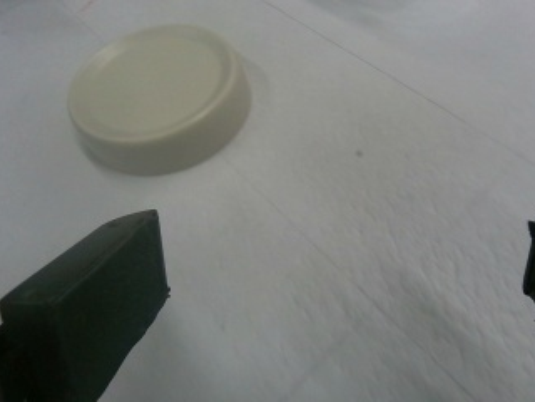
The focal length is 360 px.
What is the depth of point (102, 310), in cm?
6.4
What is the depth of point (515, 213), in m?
0.15
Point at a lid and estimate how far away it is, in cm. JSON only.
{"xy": [159, 96], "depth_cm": 16.6}
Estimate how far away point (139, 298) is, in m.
0.07
